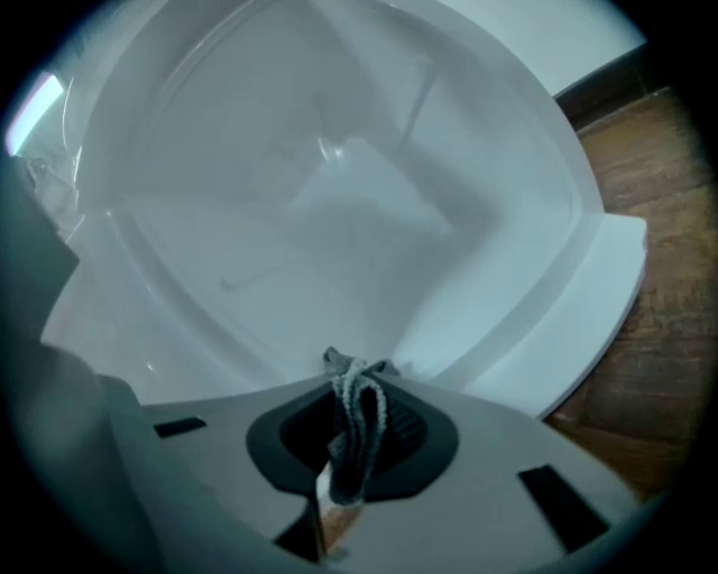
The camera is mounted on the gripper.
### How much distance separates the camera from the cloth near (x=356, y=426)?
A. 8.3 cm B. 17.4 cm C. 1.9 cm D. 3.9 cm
A

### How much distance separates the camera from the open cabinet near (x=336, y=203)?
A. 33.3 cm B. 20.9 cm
B

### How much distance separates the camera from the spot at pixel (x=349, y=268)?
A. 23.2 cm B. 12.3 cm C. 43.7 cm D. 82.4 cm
A

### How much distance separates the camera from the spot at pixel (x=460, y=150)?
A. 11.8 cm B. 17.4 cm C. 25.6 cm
B

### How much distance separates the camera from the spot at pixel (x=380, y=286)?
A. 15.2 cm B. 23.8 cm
B

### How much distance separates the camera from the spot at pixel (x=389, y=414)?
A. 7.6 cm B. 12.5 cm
A

